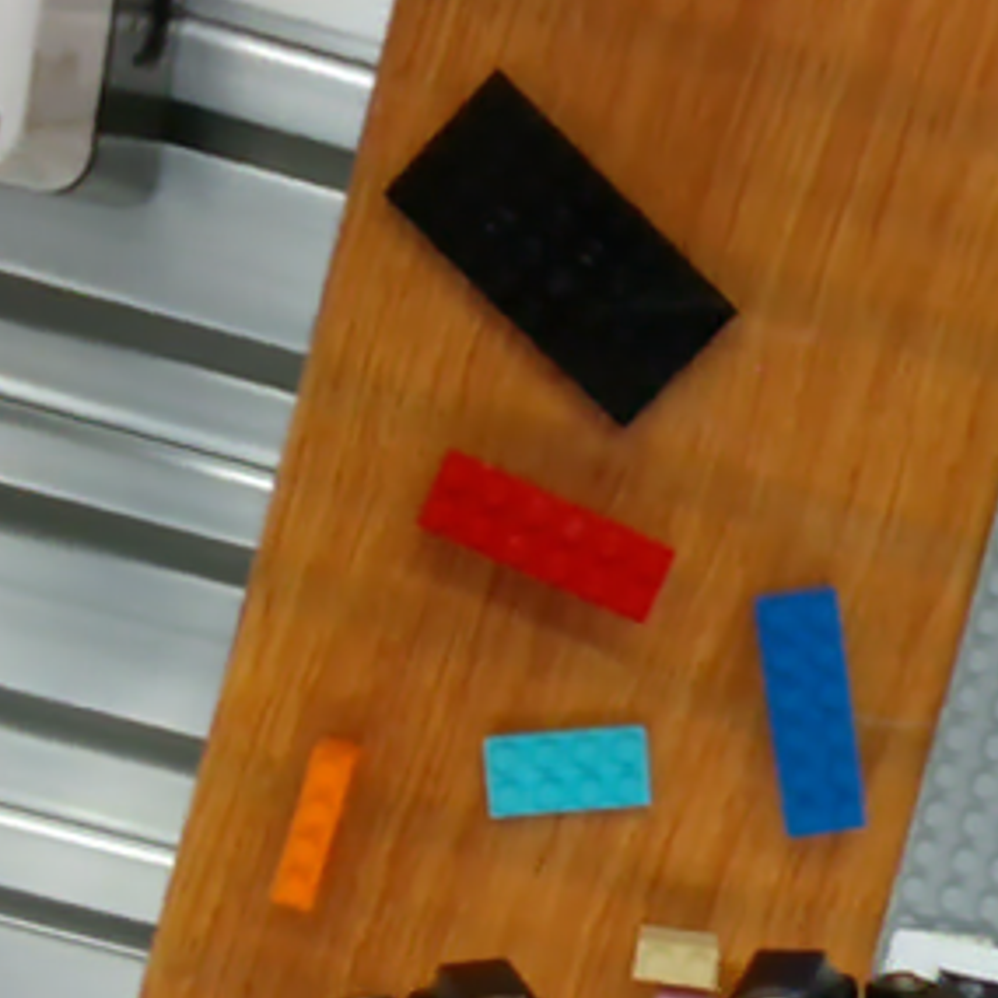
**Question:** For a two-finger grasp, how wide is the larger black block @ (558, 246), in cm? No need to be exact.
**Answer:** Around 3 cm, I'd say.

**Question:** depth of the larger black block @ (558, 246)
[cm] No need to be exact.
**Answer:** Close to 30 cm.

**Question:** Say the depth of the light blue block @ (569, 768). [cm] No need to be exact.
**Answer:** Looks like 31 cm.

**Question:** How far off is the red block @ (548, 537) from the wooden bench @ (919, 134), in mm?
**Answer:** Roughly 104 mm in a straight line.

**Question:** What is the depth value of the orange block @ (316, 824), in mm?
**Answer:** About 309 mm from the camera.

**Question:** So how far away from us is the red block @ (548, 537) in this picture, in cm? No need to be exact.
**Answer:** Estimated at 30 cm.

